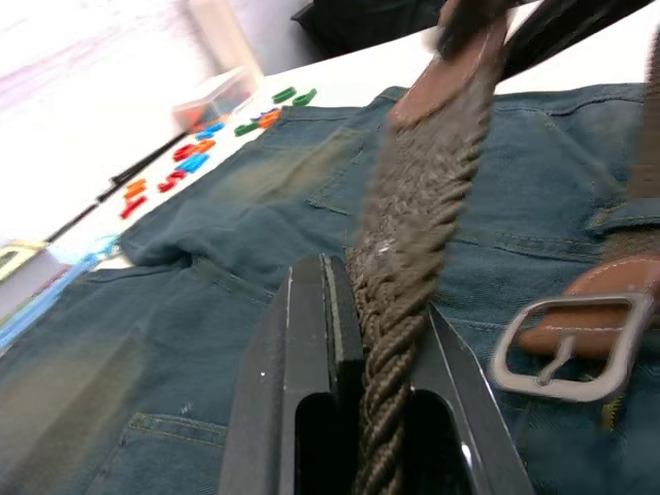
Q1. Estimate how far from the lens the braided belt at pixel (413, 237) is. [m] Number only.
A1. 0.069

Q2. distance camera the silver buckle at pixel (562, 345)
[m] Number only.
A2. 0.136

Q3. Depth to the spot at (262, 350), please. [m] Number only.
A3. 0.064

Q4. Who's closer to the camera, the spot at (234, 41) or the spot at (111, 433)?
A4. spot at (111, 433)

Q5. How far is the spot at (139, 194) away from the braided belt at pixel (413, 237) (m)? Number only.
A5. 0.575

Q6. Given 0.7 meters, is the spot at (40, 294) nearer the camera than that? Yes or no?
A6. Yes.

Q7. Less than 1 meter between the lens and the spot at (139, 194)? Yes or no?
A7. Yes.

